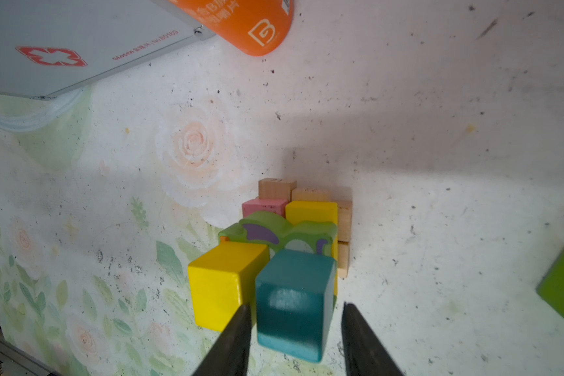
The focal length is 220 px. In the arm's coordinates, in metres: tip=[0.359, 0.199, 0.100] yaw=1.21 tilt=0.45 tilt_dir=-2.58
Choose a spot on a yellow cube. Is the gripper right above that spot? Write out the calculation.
Yellow cube: pixel (222, 273)
Going straight down, the gripper lands at: (293, 316)
Gap right in the picture: about -0.031 m
Gap up in the picture: about 0.016 m
Picture right, in the arm's axes = (cos(yaw), sin(yaw)) = (cos(1.21), sin(1.21)) = (0.353, 0.936)
Picture up, in the arm's axes = (-sin(yaw), cos(yaw)) = (-0.936, 0.353)
Move = gap right * picture right + gap up * picture up = -0.031 * (0.353, 0.936) + 0.016 * (-0.936, 0.353) = (-0.026, -0.023) m
Target = tip + move = (0.359, 0.199) + (-0.026, -0.023) = (0.333, 0.176) m
Length of the move = sqrt((-0.026)^2 + (-0.023)^2) = 0.035 m
Lined up (within 0.02 m)? 0.035 >= 0.02, so no
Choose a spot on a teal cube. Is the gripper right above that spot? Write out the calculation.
Teal cube: pixel (294, 281)
Going straight down, the gripper lands at: (293, 316)
Gap right in the picture: about 0.001 m
Gap up in the picture: about 0.017 m
Picture right, in the arm's axes = (cos(yaw), sin(yaw)) = (cos(1.21), sin(1.21)) = (0.353, 0.936)
Picture up, in the arm's axes = (-sin(yaw), cos(yaw)) = (-0.936, 0.353)
Move = gap right * picture right + gap up * picture up = 0.001 * (0.353, 0.936) + 0.017 * (-0.936, 0.353) = (-0.016, 0.007) m
Target = tip + move = (0.359, 0.199) + (-0.016, 0.007) = (0.343, 0.206) m
Length of the move = sqrt((-0.016)^2 + 0.007^2) = 0.017 m
Lined up (within 0.02 m)? 0.017 < 0.02, so yes
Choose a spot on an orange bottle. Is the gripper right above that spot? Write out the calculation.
Orange bottle: pixel (247, 12)
Going straight down, the gripper lands at: (293, 316)
Gap right in the picture: about -0.042 m
Gap up in the picture: about 0.134 m
Picture right, in the arm's axes = (cos(yaw), sin(yaw)) = (cos(1.21), sin(1.21)) = (0.353, 0.936)
Picture up, in the arm's axes = (-sin(yaw), cos(yaw)) = (-0.936, 0.353)
Move = gap right * picture right + gap up * picture up = -0.042 * (0.353, 0.936) + 0.134 * (-0.936, 0.353) = (-0.140, 0.008) m
Target = tip + move = (0.359, 0.199) + (-0.140, 0.008) = (0.219, 0.207) m
Length of the move = sqrt((-0.140)^2 + 0.008^2) = 0.140 m
Lined up (within 0.02 m)? 0.140 >= 0.02, so no
